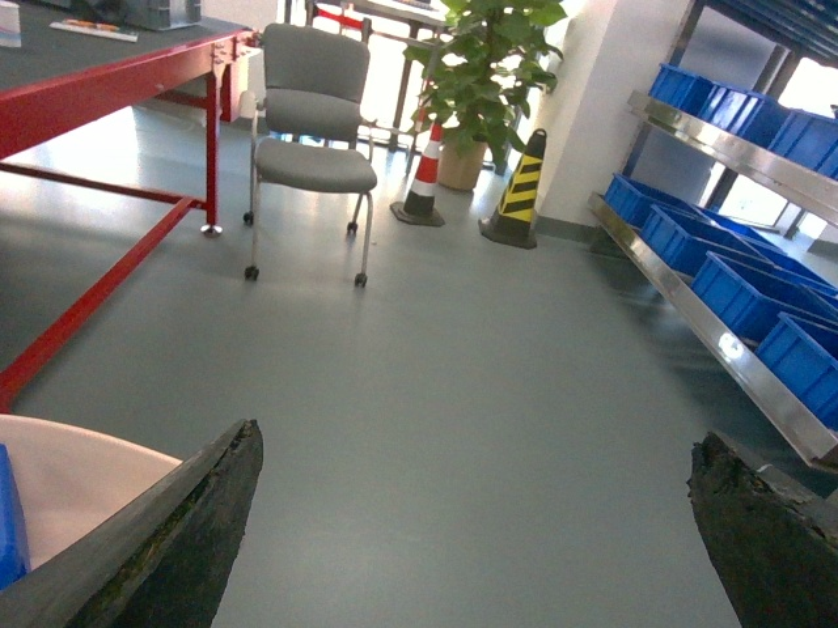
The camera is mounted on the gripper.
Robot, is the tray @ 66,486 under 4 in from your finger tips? no
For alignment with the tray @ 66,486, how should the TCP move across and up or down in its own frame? 7.1 in to the left and 4.7 in down
